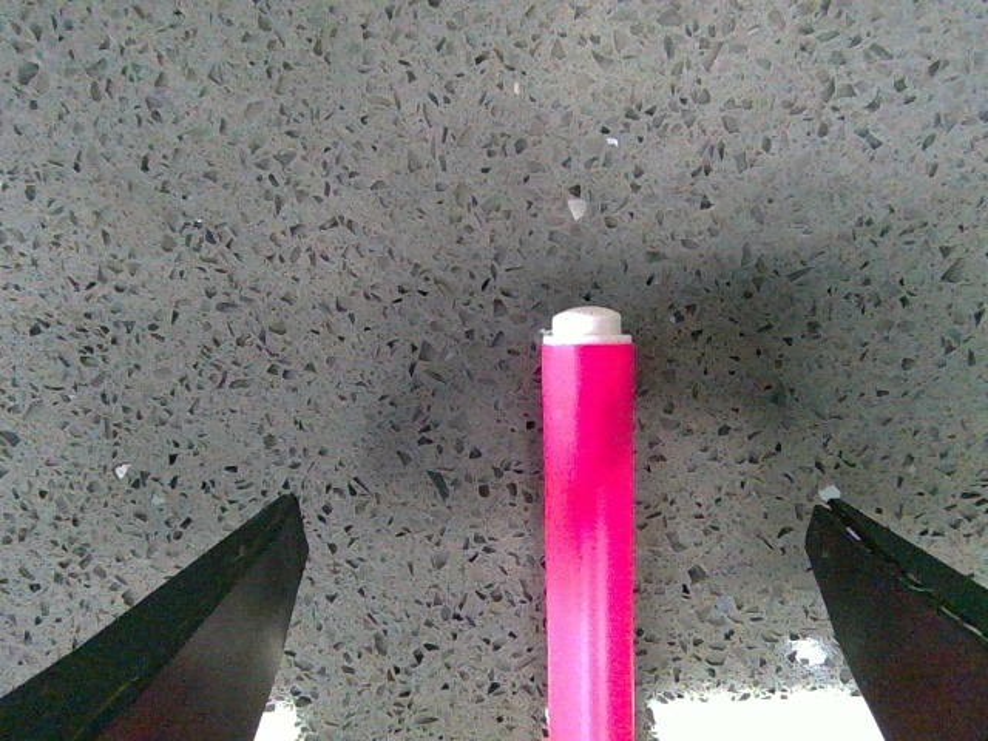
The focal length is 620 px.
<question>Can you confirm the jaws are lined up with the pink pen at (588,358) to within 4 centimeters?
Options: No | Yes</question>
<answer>Yes</answer>
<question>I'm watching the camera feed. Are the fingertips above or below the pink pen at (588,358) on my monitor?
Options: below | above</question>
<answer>below</answer>
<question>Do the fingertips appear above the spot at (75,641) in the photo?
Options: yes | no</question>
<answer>yes</answer>
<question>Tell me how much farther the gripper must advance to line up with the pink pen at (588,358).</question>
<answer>1.1 centimeters</answer>
